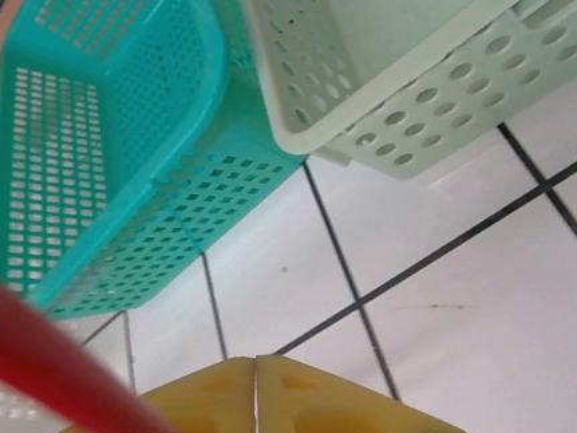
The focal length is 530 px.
Does the camera see pixel (550, 422) from a shorter distance than pixel (232, 101)? Format: JSON

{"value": true}

Which has more distance from the camera: pixel (155, 338) or pixel (540, 78)? Format: JSON

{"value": "pixel (155, 338)"}

In this picture, how far from the camera is pixel (246, 408), in mm? Format: JSON

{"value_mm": 72}

distance from camera to pixel (443, 310), in mm? Format: JSON

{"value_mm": 237}

From the camera, how far is pixel (478, 259), in mm? Format: JSON

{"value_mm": 232}

